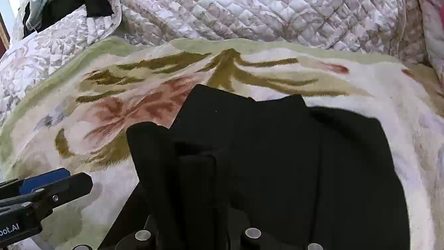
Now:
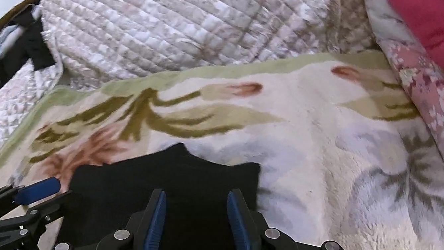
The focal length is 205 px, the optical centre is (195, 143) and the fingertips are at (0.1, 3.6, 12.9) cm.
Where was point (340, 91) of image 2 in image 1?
[413, 87]
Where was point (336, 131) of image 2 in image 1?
[418, 114]
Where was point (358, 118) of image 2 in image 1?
[429, 109]
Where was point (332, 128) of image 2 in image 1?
[414, 111]
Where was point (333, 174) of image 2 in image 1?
[422, 145]
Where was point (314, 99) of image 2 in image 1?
[394, 88]
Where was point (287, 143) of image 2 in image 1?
[385, 116]
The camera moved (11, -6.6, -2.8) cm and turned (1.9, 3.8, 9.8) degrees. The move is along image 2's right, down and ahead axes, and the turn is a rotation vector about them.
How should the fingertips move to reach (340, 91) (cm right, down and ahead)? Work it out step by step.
Match in image 1: (413, 87)
Lens distortion: too large to triangulate
Estimated depth ≈ 21.5 cm
Right of the camera ≈ 19.4 cm
Down from the camera ≈ -7.0 cm
From the fingertips = (right, down, depth) - fingertips = (19.4, -7.0, 21.5) - (0.1, 3.6, 12.9) = (19.3, -10.6, 8.6) cm
Is that point where the fingertips would close? no
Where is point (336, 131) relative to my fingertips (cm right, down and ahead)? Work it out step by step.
Match in image 1: (418, 114)
Lens distortion: too large to triangulate
Estimated depth ≈ 18.3 cm
Right of the camera ≈ 15.3 cm
Down from the camera ≈ -1.3 cm
From the fingertips = (right, down, depth) - fingertips = (15.3, -1.3, 18.3) - (0.1, 3.6, 12.9) = (15.2, -4.9, 5.4) cm
Is that point where the fingertips would close? no
